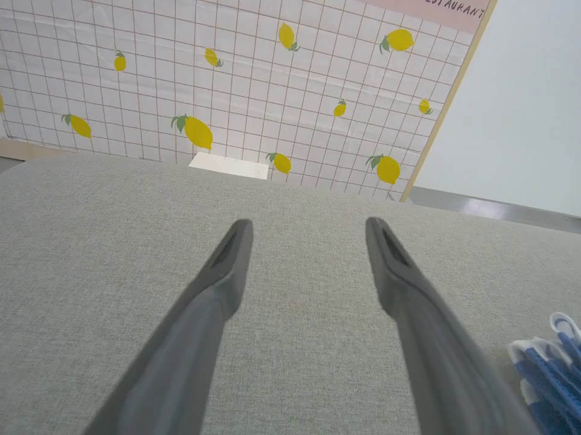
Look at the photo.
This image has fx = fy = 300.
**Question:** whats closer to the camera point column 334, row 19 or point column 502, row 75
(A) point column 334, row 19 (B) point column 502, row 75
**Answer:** A

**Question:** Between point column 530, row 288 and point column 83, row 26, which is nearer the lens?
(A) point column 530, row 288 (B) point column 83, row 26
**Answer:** A

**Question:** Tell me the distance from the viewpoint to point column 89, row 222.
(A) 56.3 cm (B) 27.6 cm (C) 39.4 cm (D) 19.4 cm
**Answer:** B

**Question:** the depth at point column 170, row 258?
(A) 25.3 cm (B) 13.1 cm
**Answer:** A

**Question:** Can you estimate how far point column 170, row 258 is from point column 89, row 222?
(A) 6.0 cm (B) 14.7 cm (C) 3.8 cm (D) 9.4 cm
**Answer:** D

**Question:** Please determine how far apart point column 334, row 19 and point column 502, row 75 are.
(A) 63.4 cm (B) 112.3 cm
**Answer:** A

